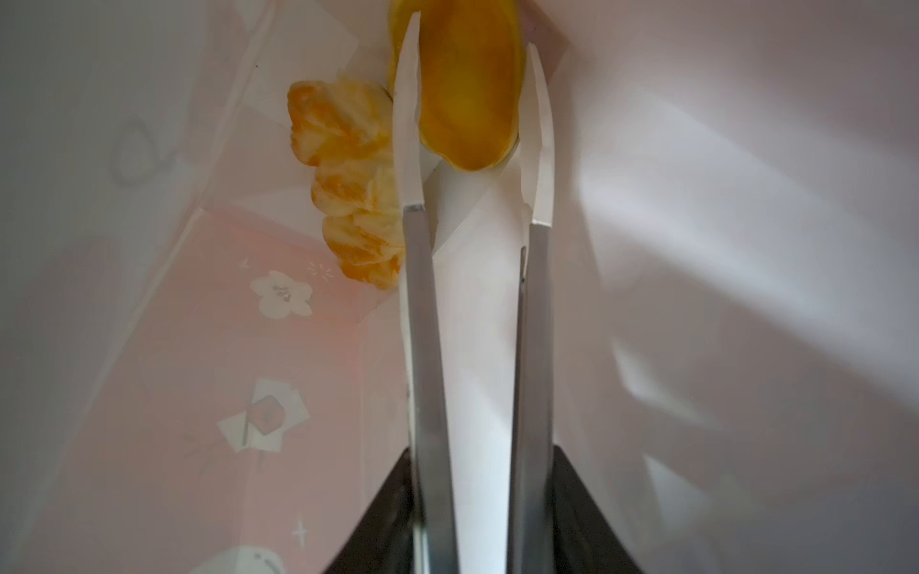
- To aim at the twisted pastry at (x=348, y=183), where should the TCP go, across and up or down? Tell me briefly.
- Adjust 78 mm to the left and 48 mm up.
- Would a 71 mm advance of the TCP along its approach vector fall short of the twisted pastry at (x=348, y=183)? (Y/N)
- Y
